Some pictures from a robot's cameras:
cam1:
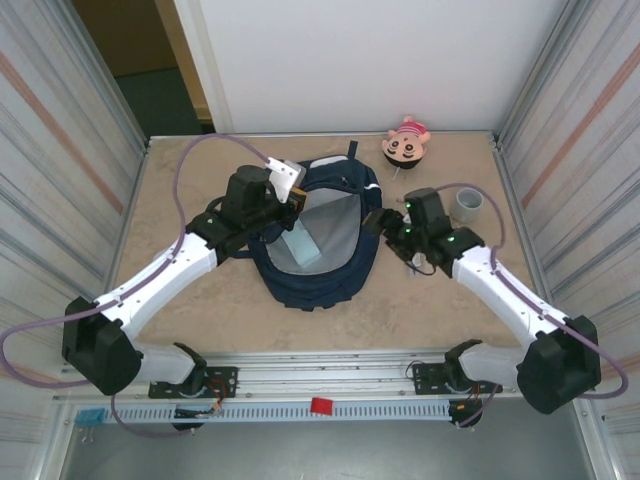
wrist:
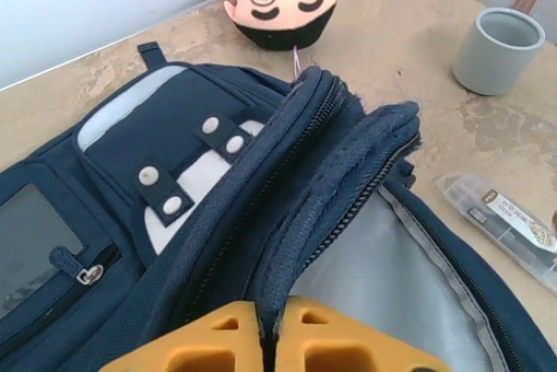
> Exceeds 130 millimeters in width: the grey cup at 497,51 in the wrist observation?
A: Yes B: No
B
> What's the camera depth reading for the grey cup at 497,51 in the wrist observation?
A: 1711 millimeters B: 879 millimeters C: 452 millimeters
C
